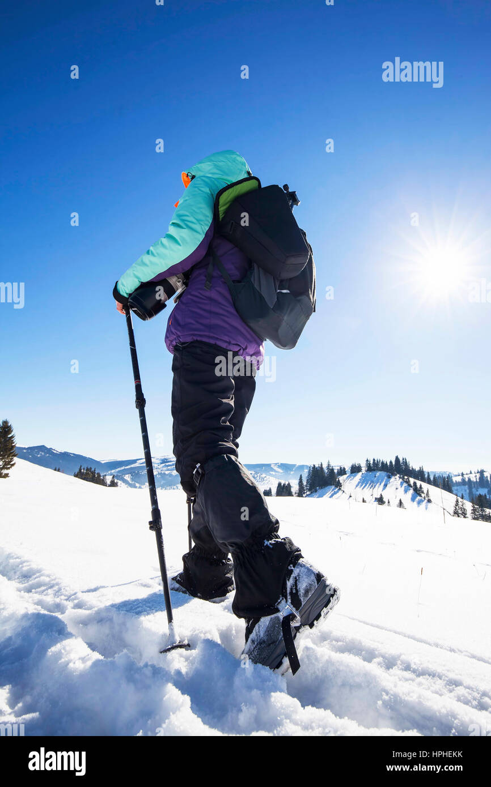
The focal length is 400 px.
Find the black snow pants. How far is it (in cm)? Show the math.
Position in the image: (224, 482)
Endpoints: (195, 341), (250, 617)
Span in the image = √((250 − 195)² + (617 − 341)²) = 281 px
True span ≈ 78.3 cm
Depth = focal length × true span ÷ span in the image = 400 × 78.3 ÷ 281 = 111.5 cm
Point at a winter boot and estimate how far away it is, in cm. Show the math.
Position in the image: (291, 617)
Endpoints: (261, 663), (319, 571)
Span in the image = √((319 − 261)² + (663 − 571)²) = 109 px
True span ≈ 25.1 cm
Depth = focal length × true span ÷ span in the image = 400 × 25.1 ÷ 109 = 92.1 cm
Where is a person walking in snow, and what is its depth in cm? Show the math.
Position in the image: (220, 426)
Endpoints: (184, 174), (271, 666)
Span in the image = √((271 − 184)² + (666 − 174)²) = 500 px
True span ≈ 143.8 cm
Depth = focal length × true span ÷ span in the image = 400 × 143.8 ÷ 500 = 115.0 cm
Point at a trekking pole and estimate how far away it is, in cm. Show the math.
Position in the image: (151, 488)
Endpoints: (127, 306), (174, 646)
Span in the image = √((174 − 127)² + (646 − 306)²) = 343 px
True span ≈ 98.9 cm
Depth = focal length × true span ÷ span in the image = 400 × 98.9 ÷ 343 = 115.3 cm
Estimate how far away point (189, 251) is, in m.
1.170
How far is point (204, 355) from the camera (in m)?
1.155
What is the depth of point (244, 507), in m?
0.985
